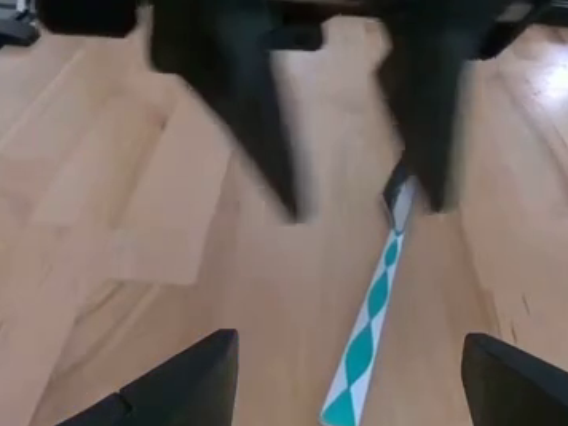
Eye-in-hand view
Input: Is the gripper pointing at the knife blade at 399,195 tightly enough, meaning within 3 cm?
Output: No
